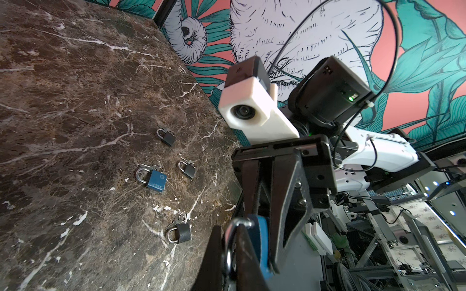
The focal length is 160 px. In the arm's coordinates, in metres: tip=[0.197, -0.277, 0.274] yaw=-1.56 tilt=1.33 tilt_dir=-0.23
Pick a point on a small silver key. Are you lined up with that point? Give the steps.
Small silver key: at (180, 218)
Spot straight below the gripper: (226, 234)
Gap right in the picture: about 0.117 m, after correcting for the viewing angle (in raw pixels, the point is left of the landing spot)
Gap up in the picture: about 0.109 m
Picture right, in the arm's axes = (cos(yaw), sin(yaw)) = (cos(-1.56), sin(-1.56)) = (0.011, -1.000)
Picture up, in the arm's axes = (-sin(yaw), cos(yaw)) = (1.000, 0.011)
Move = gap right * picture right + gap up * picture up = 0.117 * (0.011, -1.000) + 0.109 * (1.000, 0.011) = (0.110, -0.116) m
Target = tip + move = (0.197, -0.277) + (0.110, -0.116) = (0.307, -0.393) m
Distance to move = sqrt(0.110^2 + (-0.116)^2) = 0.160 m
Lined up (within 0.02 m)? 0.160 >= 0.02, so no
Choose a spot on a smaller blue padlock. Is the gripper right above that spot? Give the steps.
Smaller blue padlock: at (157, 178)
Spot straight below the gripper: (226, 234)
Gap right in the picture: about 0.038 m, after correcting for the viewing angle (in raw pixels, the point is left of the landing spot)
Gap up in the picture: about 0.165 m
Picture right, in the arm's axes = (cos(yaw), sin(yaw)) = (cos(-1.56), sin(-1.56)) = (0.011, -1.000)
Picture up, in the arm's axes = (-sin(yaw), cos(yaw)) = (1.000, 0.011)
Move = gap right * picture right + gap up * picture up = 0.038 * (0.011, -1.000) + 0.165 * (1.000, 0.011) = (0.165, -0.036) m
Target = tip + move = (0.197, -0.277) + (0.165, -0.036) = (0.362, -0.313) m
Distance to move = sqrt(0.165^2 + (-0.036)^2) = 0.169 m
Lined up (within 0.02 m)? 0.169 >= 0.02, so no
